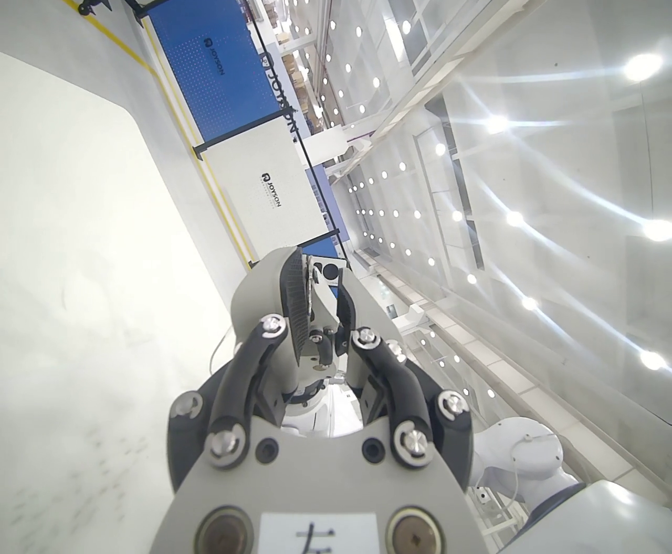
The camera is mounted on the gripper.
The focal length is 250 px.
Prompt: What's the spatial distance between pixel column 152, row 370 and pixel column 495, row 326?
A: 8.11 metres
B: 4.71 metres
C: 13.96 metres
D: 2.73 metres
Response: A

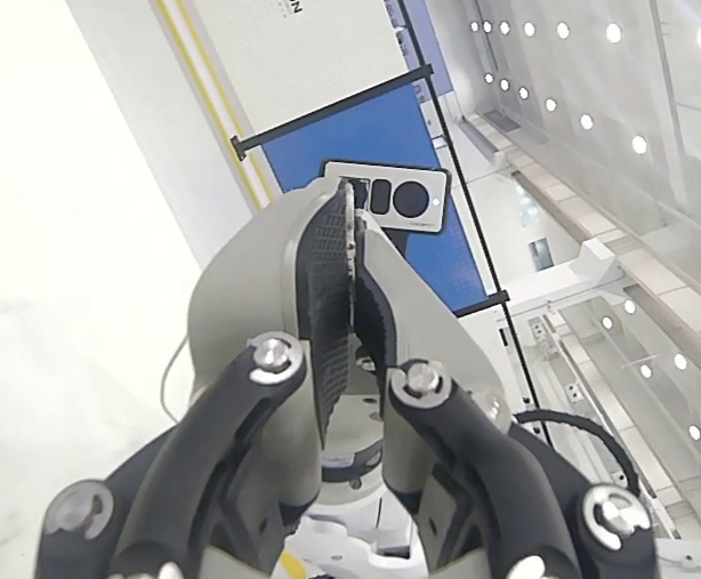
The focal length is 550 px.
Prompt: What's the spatial distance between pixel column 363, row 104 and pixel column 297, row 88?
A: 0.53 metres
B: 0.37 metres
Response: B

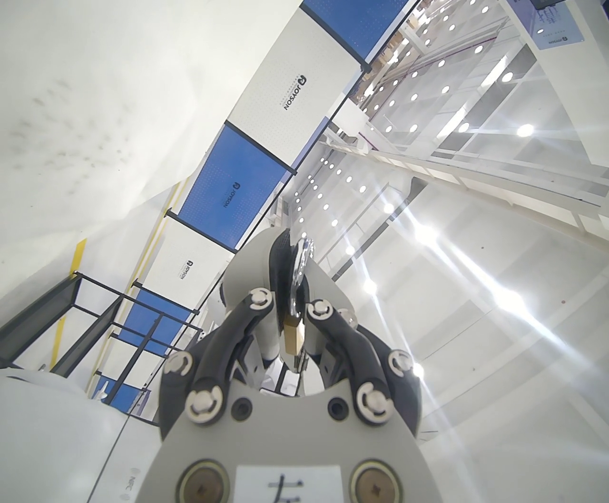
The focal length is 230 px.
Prompt: What's the spatial distance between pixel column 429, row 159 and pixel column 388, row 98?
A: 8.72 metres
B: 4.42 metres
Response: B

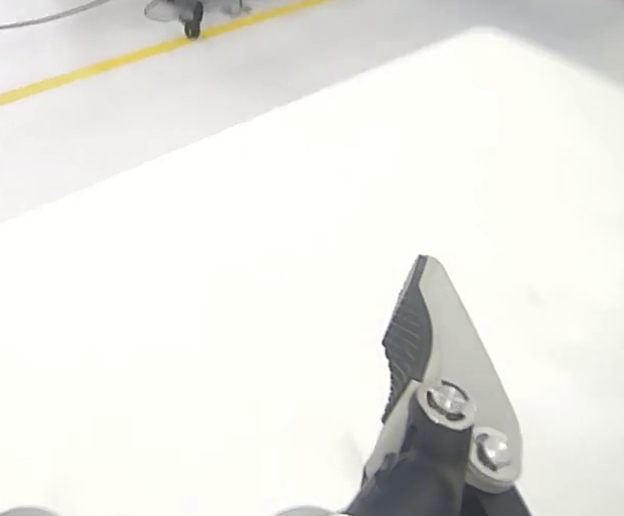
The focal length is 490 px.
Prompt: What's the spatial distance between pixel column 441, row 113 and pixel column 436, row 19?
A: 2.04 metres
B: 1.14 metres
Response: A

